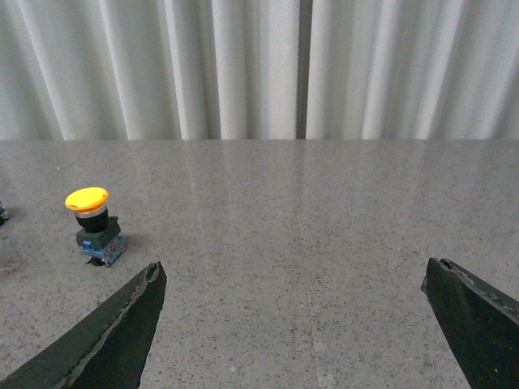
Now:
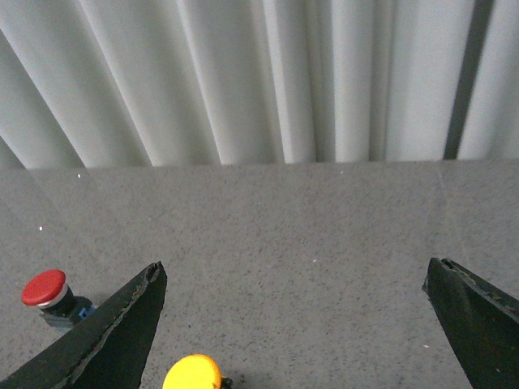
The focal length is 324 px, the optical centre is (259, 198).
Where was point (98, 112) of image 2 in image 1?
[14, 89]
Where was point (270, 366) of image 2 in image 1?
[153, 231]
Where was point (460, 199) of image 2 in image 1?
[300, 155]
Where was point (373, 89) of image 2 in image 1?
[245, 84]
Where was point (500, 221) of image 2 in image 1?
[321, 163]
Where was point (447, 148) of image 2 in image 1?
[298, 131]
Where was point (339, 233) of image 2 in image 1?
[215, 172]
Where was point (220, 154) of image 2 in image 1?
[128, 131]
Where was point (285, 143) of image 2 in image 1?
[182, 123]
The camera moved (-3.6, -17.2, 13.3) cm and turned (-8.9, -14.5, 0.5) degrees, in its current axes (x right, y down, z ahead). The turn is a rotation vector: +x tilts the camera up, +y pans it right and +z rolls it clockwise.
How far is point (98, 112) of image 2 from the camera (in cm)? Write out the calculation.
Match in image 1: (14, 89)
Lens distortion: small
Corrected for the turn = (14, 89) rotated by (8.9, 14.5, -0.5) degrees = (113, 51)
Shift in y = 51 − 112 = -61 px
Pixels from centre = 51 − 198 = -147 px
Depth = (focal length × move down − pixels from centre × move ahead) / shift = (324 × (-17.2) − (-147) × 13.3) / (-61) = (-5572.8 − (-1955.1)) / (-61) = -3617.7 / (-61) = 59.3 cm
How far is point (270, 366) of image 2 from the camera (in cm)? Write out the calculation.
Match in image 1: (153, 231)
Lens distortion: small
Corrected for the turn = (153, 231) rotated by (8.9, 14.5, -0.5) degrees = (239, 180)
Shift in y = 180 − 366 = -186 px
Pixels from centre = 180 − 198 = -18 px
Depth = (focal length × move down − pixels from centre × move ahead) / shift = (324 × (-17.2) − (-18) × 13.3) / (-186) = (-5572.8 − (-239.4)) / (-186) = -5333.4 / (-186) = 28.7 cm
